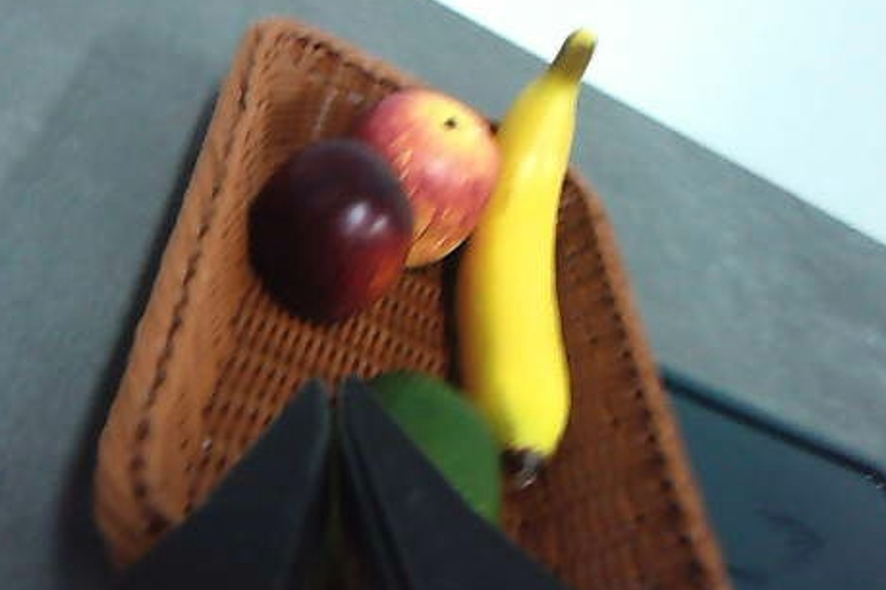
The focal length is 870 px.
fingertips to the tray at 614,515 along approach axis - 14.1 centimeters
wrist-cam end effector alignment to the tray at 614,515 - Right: 9.5 centimeters, down: 14.0 centimeters
